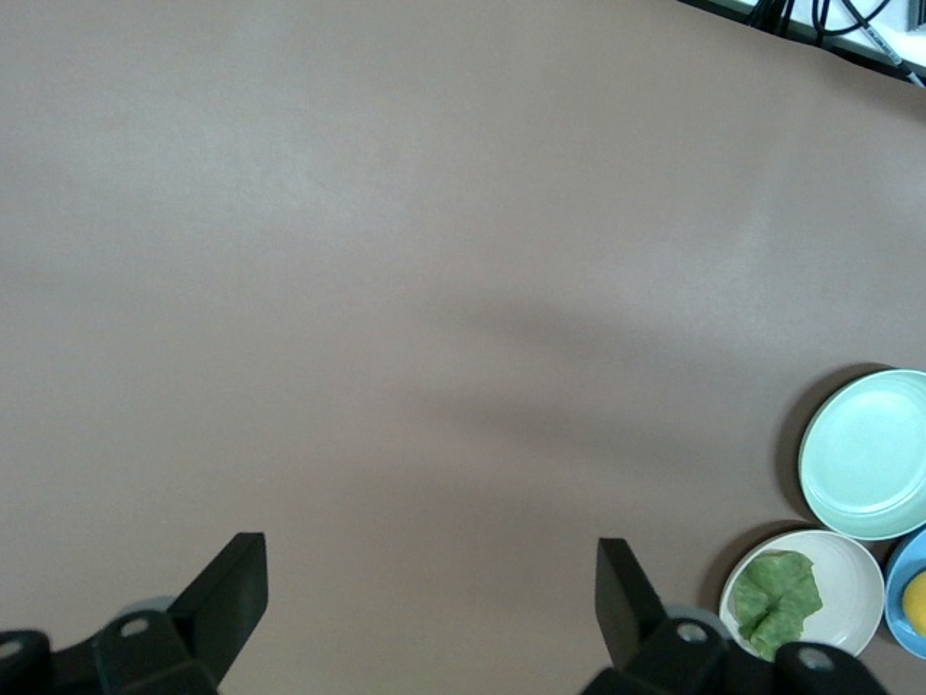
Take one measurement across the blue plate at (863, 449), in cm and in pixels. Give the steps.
True size ≈ 18.7 cm
Edge pixels: (863, 378), (863, 539)
Apparent size = 539 − 378 = 161 px
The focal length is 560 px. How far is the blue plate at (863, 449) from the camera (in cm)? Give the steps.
Distance from the camera = focal length × true size ÷ apparent size = 560 × 18.7 ÷ 161 = 65.0 cm
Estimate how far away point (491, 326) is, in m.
0.578
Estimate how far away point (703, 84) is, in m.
0.552
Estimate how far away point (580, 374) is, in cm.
59.5
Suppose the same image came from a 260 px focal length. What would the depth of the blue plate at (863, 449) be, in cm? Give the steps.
Distance from the camera = focal length × true size ÷ apparent size = 260 × 18.7 ÷ 161 = 30.2 cm
